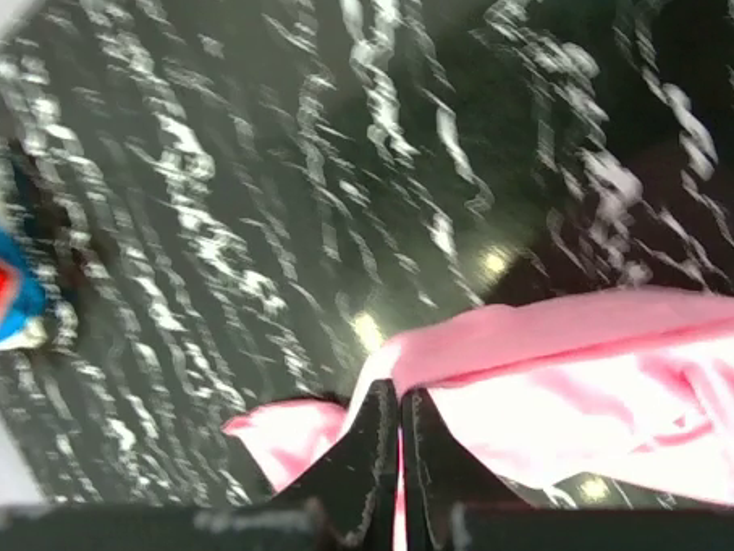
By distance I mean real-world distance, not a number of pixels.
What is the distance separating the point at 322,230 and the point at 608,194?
22.5cm

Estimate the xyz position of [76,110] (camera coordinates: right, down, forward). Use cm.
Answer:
(-27.3, -15.5, 62.2)

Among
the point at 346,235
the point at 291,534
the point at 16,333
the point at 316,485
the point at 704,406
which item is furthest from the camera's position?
the point at 16,333

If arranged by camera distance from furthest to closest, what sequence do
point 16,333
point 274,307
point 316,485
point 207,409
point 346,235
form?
point 16,333
point 207,409
point 274,307
point 346,235
point 316,485

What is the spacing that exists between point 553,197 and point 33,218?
1.835 feet

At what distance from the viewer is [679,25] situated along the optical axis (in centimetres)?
35.5

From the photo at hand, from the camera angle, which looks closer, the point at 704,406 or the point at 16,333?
the point at 704,406

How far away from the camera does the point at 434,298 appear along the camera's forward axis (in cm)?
48.3

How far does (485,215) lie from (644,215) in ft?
0.347

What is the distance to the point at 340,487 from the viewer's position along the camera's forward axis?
83mm

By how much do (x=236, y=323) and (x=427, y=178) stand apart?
0.794 feet

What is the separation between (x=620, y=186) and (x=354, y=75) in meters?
0.203

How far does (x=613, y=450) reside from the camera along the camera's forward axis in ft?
1.158

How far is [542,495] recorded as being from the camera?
18.21 inches

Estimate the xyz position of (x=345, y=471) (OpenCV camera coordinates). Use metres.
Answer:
(-0.003, 0.028, 0.089)

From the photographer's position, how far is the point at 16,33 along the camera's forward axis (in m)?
0.632

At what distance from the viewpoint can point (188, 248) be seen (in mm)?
599

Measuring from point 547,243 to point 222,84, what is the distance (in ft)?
0.955

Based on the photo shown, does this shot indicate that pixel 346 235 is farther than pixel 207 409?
No

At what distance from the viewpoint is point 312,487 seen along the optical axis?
0.085 m

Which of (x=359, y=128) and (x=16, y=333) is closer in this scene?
(x=359, y=128)

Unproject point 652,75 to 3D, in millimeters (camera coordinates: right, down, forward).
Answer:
(169, -118, 369)

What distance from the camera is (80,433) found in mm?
780
